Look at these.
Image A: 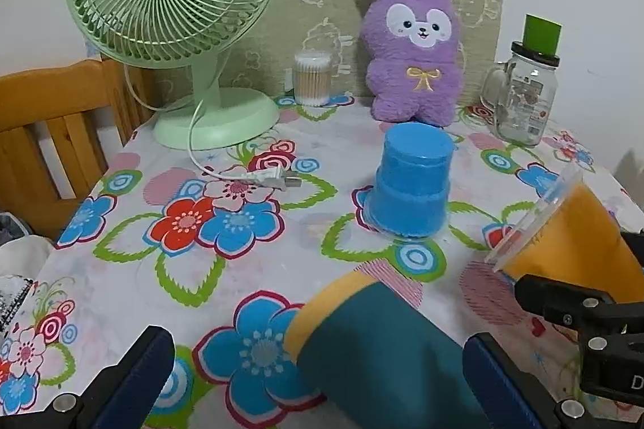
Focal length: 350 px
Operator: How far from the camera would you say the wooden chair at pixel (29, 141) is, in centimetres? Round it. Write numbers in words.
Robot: fifty centimetres
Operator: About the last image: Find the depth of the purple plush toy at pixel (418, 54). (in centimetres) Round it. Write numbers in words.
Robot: thirty-nine centimetres
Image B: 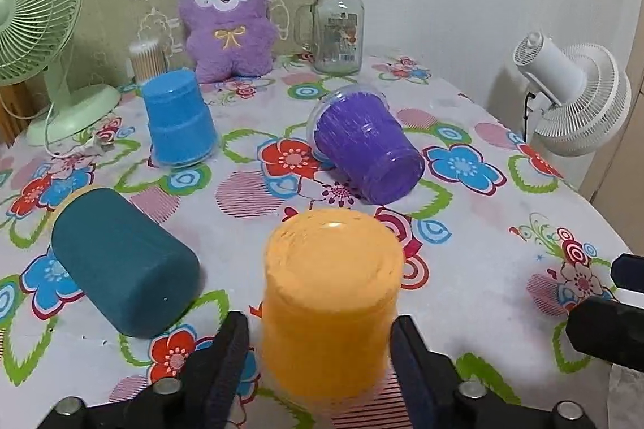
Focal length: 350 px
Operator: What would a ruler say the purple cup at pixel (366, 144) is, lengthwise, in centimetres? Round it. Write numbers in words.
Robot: ten centimetres
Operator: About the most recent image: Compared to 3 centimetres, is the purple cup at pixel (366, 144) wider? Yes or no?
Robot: yes
